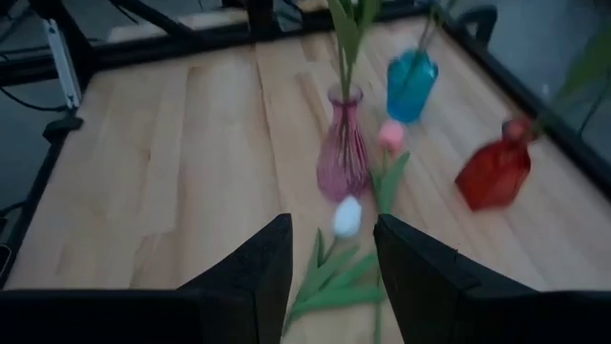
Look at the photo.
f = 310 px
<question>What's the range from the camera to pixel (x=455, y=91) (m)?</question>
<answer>0.502 metres</answer>
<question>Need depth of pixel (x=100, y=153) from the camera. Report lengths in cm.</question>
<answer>47.2 centimetres</answer>
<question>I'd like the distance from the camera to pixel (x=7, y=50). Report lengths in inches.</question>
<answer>96.0 inches</answer>
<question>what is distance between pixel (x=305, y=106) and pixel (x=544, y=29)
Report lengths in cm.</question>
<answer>230.8 centimetres</answer>
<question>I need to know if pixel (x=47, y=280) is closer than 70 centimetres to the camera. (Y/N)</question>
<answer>Y</answer>
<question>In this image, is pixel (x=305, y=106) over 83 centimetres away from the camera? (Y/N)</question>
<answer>N</answer>
